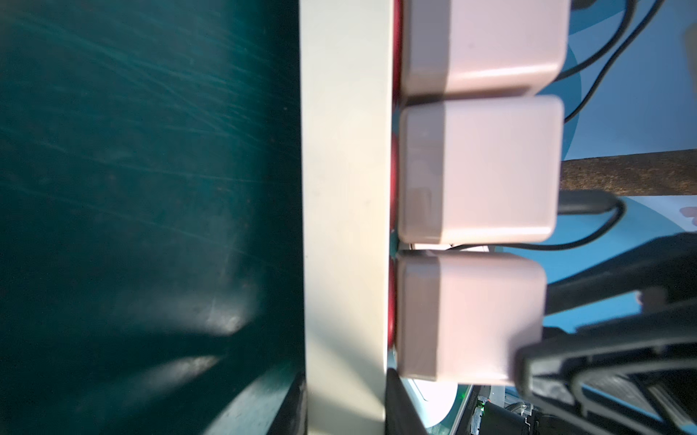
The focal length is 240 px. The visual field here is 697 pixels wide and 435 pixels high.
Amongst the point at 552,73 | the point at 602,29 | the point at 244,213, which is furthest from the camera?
the point at 602,29

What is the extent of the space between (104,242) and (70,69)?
3.8 centimetres

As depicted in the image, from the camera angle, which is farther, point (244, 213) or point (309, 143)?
point (244, 213)

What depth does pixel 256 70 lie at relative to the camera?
88 mm

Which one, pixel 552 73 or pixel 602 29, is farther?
pixel 602 29

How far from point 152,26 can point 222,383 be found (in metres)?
0.11

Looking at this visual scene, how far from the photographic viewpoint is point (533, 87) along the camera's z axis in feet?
0.21

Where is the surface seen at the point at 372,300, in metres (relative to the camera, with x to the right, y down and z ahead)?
(0.009, 0.019, 0.075)

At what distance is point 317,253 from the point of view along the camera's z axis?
0.07 m

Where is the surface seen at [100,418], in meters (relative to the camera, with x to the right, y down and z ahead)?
(-0.065, 0.046, 0.065)

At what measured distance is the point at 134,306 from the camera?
0.224 ft

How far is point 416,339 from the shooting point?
0.08 metres

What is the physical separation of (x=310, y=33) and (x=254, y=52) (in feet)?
0.12

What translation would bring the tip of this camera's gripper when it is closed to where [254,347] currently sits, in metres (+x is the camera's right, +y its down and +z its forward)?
(-0.036, -0.009, 0.001)

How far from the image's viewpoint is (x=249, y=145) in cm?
8.9

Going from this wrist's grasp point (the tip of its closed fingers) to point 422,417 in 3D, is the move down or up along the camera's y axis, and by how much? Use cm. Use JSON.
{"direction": "down", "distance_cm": 6.4}

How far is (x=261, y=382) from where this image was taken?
0.10 m

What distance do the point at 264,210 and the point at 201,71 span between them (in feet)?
0.15

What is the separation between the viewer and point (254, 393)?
0.10 metres

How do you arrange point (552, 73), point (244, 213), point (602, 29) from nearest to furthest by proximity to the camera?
point (552, 73) < point (244, 213) < point (602, 29)

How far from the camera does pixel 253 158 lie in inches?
3.55

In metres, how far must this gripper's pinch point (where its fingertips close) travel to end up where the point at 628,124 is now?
0.56

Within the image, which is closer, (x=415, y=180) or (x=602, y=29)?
(x=415, y=180)

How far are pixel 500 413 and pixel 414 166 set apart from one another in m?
0.46

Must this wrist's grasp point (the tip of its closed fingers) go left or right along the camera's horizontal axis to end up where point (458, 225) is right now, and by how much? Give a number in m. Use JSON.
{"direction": "right", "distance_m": 0.033}

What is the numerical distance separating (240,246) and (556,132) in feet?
0.33

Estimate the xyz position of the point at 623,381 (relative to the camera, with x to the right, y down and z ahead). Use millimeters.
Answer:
(88, 43, 76)
